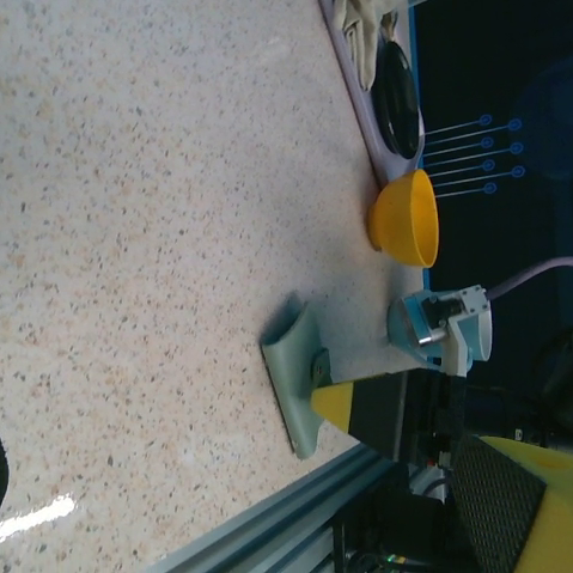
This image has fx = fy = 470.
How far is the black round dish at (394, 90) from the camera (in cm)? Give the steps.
True size ~ 14.4 cm
Edge pixels: (385, 42), (404, 156)
Size in pixels = sqrt((404 - 385)**2 + (156 - 42)**2) = 116 px
Distance from the camera = focal length * true size / size in pixels = 470 * 14.4 / 116 = 58.3 cm
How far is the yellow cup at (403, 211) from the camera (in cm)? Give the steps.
True size ~ 9.5 cm
Edge pixels: (403, 176), (403, 262)
Size in pixels = 262 - 176 = 86 px
Distance from the camera = focal length * true size / size in pixels = 470 * 9.5 / 86 = 51.9 cm
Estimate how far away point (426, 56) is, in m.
0.798
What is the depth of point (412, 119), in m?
0.641
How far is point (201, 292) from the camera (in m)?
0.302
